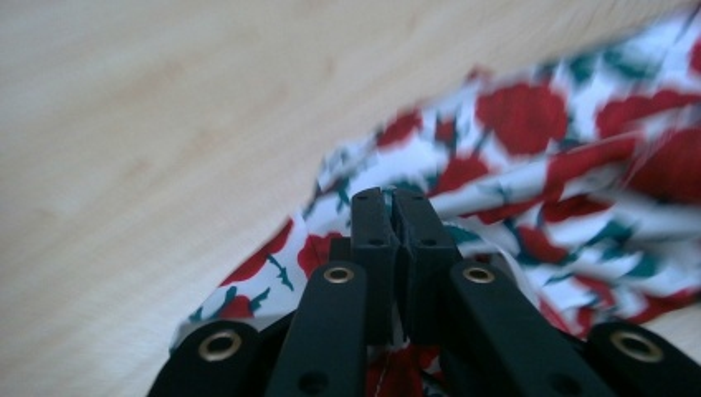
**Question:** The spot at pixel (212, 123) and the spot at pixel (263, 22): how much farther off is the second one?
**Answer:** 40 mm.

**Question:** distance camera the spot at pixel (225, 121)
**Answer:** 189 mm.

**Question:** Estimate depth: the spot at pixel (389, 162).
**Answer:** 163 mm.

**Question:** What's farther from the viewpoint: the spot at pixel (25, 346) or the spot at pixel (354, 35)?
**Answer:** The spot at pixel (354, 35).

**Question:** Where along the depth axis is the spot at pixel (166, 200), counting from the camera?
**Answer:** 166 mm.

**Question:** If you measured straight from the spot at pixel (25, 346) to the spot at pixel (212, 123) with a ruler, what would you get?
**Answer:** 121 mm.

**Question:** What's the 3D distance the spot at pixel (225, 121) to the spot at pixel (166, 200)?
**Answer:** 51 mm.

